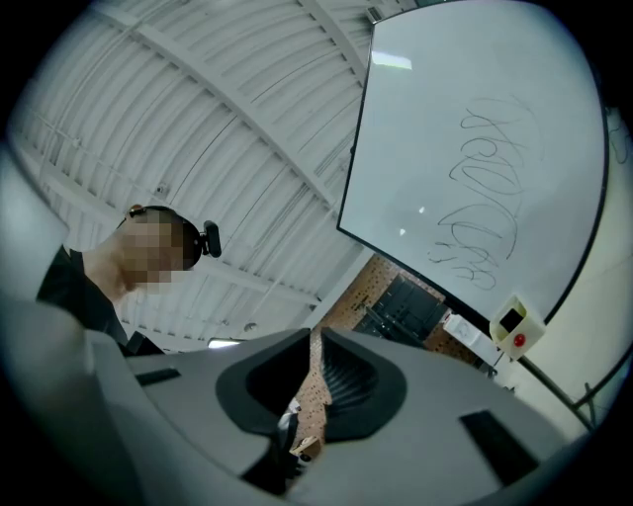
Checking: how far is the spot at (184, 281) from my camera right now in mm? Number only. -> 1486
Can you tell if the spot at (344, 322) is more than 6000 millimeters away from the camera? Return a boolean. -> false
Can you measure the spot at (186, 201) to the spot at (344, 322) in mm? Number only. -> 2926
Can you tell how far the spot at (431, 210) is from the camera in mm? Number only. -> 391
